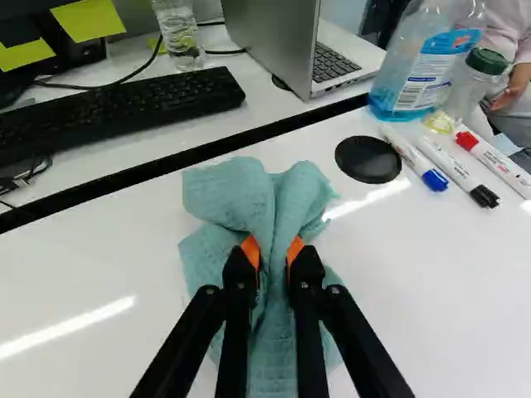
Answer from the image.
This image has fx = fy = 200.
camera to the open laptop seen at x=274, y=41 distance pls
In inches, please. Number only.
12.5
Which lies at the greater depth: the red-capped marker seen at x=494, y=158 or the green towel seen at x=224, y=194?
red-capped marker
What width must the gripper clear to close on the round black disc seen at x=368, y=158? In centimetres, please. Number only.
9.0
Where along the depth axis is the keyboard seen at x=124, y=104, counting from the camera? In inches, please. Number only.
11.3
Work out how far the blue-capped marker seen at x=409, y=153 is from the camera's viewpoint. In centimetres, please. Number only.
26.2
